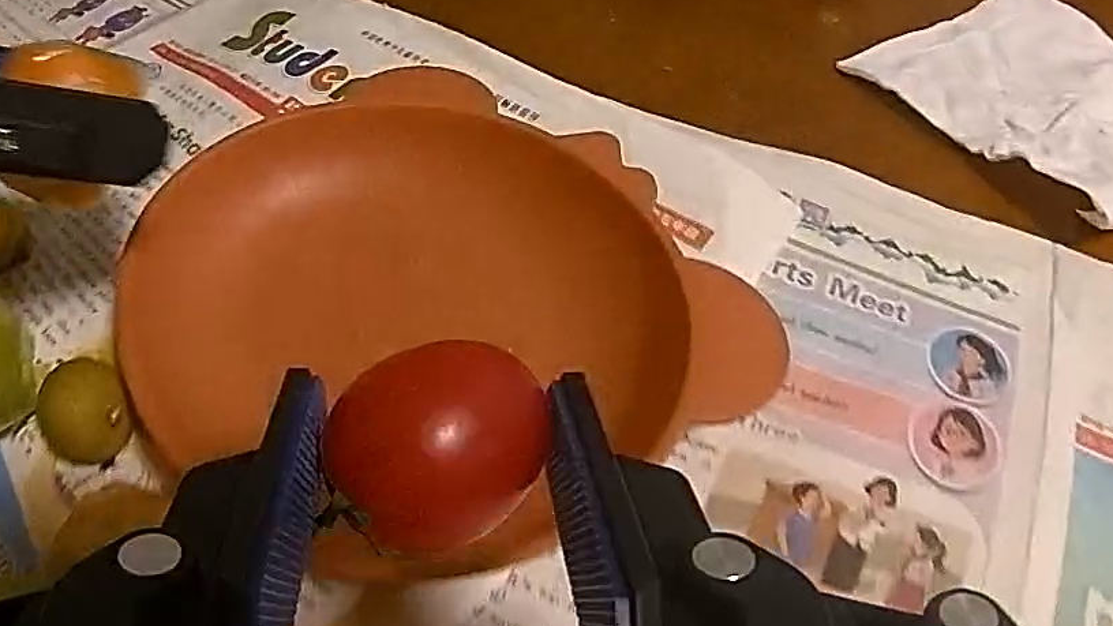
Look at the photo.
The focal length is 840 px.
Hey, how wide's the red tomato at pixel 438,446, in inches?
1.3

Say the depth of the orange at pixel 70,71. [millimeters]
169

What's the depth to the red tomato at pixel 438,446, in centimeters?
10.6

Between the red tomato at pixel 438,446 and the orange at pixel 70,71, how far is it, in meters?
0.118

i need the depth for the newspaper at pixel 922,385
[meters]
0.194

